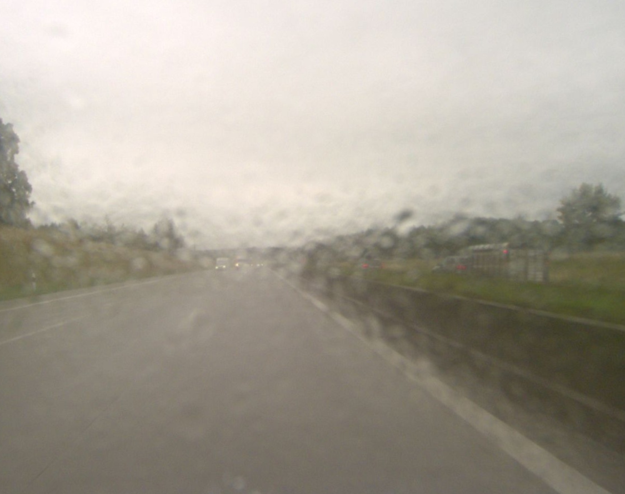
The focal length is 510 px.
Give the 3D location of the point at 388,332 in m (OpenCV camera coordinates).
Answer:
(1.44, 1.76, 10.57)

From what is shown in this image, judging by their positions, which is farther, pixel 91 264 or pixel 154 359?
pixel 91 264

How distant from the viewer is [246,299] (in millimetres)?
20195

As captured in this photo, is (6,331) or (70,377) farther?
(6,331)

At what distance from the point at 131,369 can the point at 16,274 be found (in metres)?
28.8

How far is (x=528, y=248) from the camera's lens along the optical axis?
2301 cm

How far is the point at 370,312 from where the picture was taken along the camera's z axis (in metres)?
12.4

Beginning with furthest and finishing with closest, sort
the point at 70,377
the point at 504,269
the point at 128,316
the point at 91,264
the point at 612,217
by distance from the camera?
1. the point at 612,217
2. the point at 91,264
3. the point at 504,269
4. the point at 128,316
5. the point at 70,377

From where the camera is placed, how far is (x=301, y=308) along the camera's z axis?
625 inches

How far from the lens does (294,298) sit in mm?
19904

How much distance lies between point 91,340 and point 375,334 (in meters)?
6.11

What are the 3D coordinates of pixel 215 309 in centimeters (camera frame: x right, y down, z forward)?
(-332, 209, 1632)

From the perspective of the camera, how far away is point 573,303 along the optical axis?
852 centimetres

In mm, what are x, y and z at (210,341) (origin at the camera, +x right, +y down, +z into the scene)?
(-2160, 1942, 10090)

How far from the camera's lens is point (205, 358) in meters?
8.32

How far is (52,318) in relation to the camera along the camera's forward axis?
1475 cm

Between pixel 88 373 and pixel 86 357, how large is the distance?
1.29 m

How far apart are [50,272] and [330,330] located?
34.0m

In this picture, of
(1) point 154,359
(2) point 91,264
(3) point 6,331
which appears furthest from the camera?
(2) point 91,264

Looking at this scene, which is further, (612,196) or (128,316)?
(612,196)

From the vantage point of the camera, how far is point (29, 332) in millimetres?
11781

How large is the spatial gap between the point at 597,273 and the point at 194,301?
34512 millimetres

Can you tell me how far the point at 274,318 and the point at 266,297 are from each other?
736 cm
